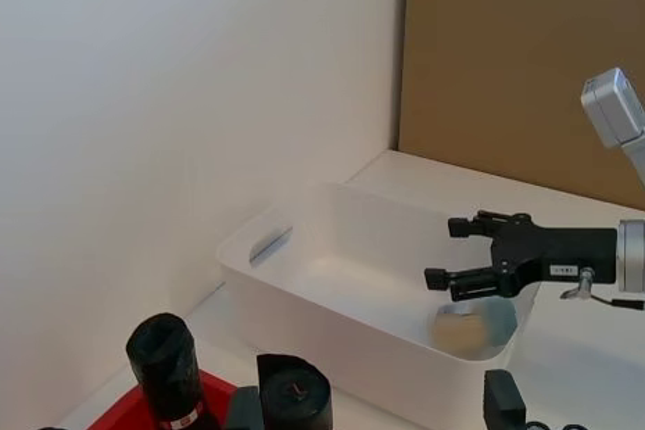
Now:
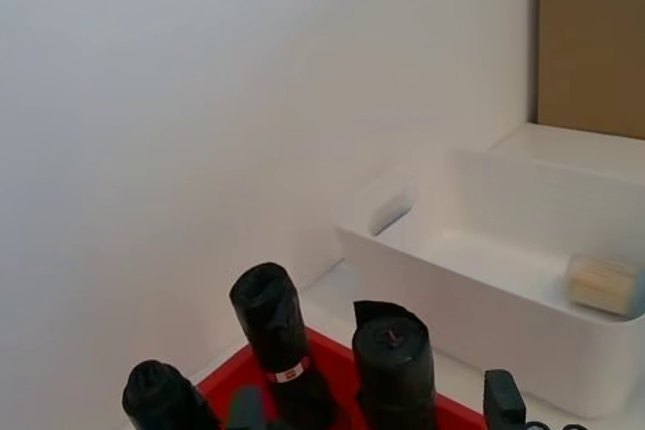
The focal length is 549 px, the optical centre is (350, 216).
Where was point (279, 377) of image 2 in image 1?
[174, 425]
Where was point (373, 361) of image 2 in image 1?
[281, 415]
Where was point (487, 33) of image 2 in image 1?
[357, 69]
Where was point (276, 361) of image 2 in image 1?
[173, 411]
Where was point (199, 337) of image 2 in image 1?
[71, 379]
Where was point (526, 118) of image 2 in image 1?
[388, 144]
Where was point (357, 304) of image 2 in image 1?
[259, 357]
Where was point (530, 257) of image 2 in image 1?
[396, 285]
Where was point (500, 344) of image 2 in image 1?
[376, 376]
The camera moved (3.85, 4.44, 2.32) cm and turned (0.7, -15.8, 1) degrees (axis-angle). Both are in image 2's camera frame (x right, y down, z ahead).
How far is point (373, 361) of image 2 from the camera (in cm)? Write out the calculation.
In image 1: (281, 415)
Lens distortion: small
Without the rotation = (281, 415) rotated by (-0.7, 15.8, -1) degrees = (437, 423)
Disparity in x = 437 - 373 = 64 px
Pixels from centre = 437 - 350 = 87 px
Depth = (focal length * move right - pixels from centre * move ahead) / disparity = (549 * 3.85 - 87 * 2.32) / 64 = (2113.65 - 201.84) / 64 = 1911.81 / 64 = 29.9 cm
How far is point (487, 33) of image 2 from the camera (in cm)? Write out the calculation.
In image 1: (357, 69)
Lens distortion: small
Without the rotation = (357, 69) rotated by (-0.7, 15.8, -1) degrees = (510, 69)
Disparity in y = 69 - 33 = 36 px
Pixels from centre = 69 - 216 = -147 px
Depth = (focal length * move down - pixels from centre * move ahead) / disparity = (549 * 4.44 - (-147) * 2.32) / 36 = (2437.56 - (-341.04)) / 36 = 2778.6 / 36 = 77.2 cm
